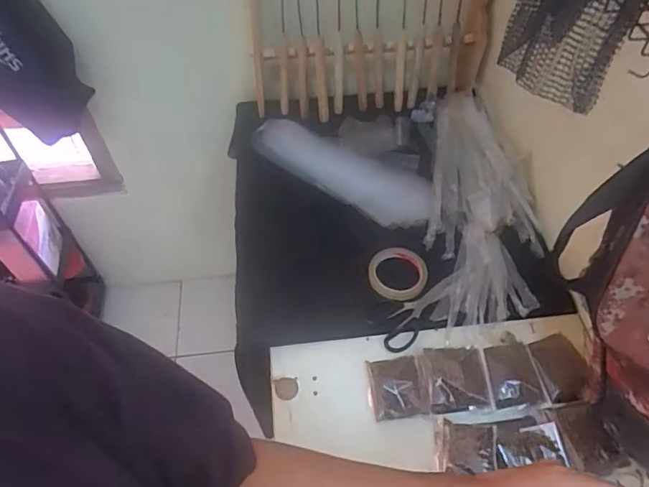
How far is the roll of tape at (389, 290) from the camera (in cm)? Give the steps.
Opposite edges: (367, 274), (428, 274)
Physical span ≈ 10.1 cm
Span in pixels = 428 - 367 = 61 px
Focal length ≈ 480 px
Depth = focal length · physical span / span in pixels = 480 · 10.1 / 61 = 79.5 cm
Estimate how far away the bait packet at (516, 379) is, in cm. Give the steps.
Opposite edges: (508, 343), (522, 404)
Physical span ≈ 8.8 cm
Span in pixels = √((522 - 508)² + (404 - 343)²) = 63 px
Depth = focal length · physical span / span in pixels = 480 · 8.8 / 63 = 67.0 cm
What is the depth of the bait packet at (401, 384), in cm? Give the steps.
Opposite edges: (394, 358), (403, 418)
Physical span ≈ 8.7 cm
Span in pixels = √((403 - 394)² + (418 - 358)²) = 61 px
Depth = focal length · physical span / span in pixels = 480 · 8.7 / 61 = 68.5 cm
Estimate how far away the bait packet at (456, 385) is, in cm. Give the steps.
Opposite edges: (428, 381), (487, 382)
Physical span ≈ 8.5 cm
Span in pixels = √((487 - 428)² + (382 - 381)²) = 59 px
Depth = focal length · physical span / span in pixels = 480 · 8.5 / 59 = 69.2 cm
